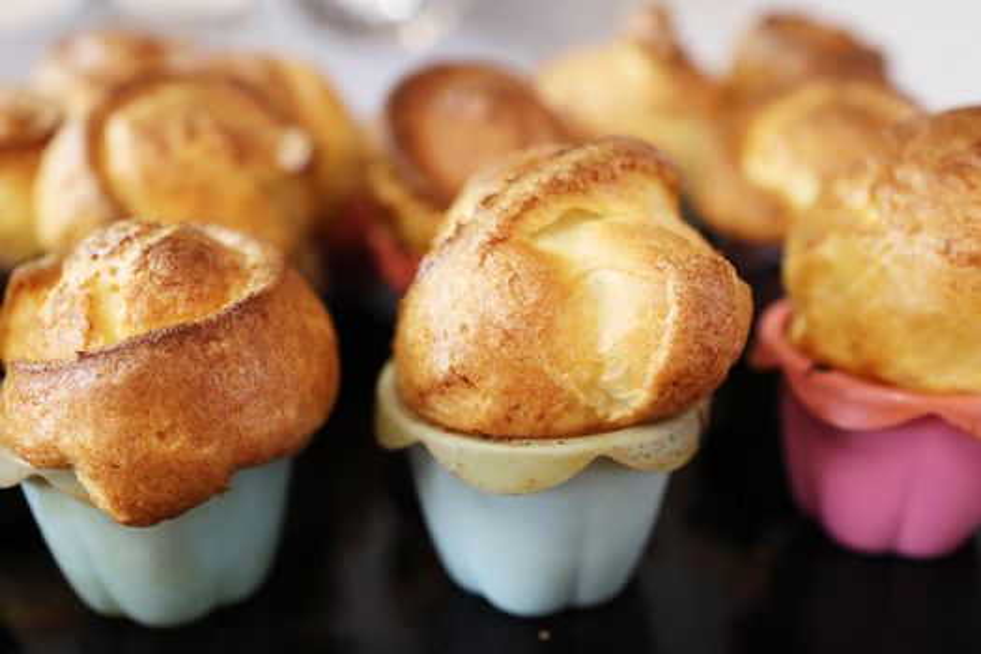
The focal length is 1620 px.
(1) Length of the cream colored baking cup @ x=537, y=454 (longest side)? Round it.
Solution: 7 centimeters.
